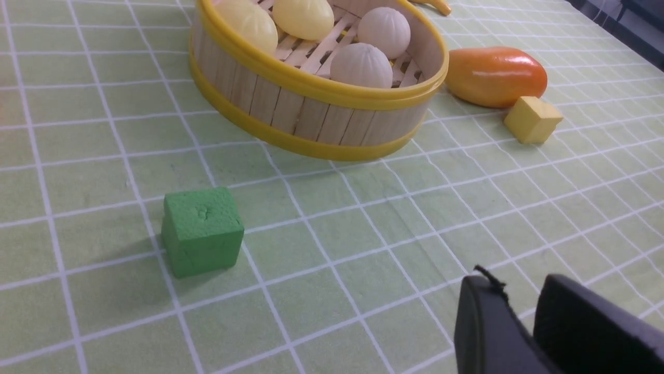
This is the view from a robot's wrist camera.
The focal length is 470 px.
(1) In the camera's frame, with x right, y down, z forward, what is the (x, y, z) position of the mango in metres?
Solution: (0.164, -0.120, 0.477)
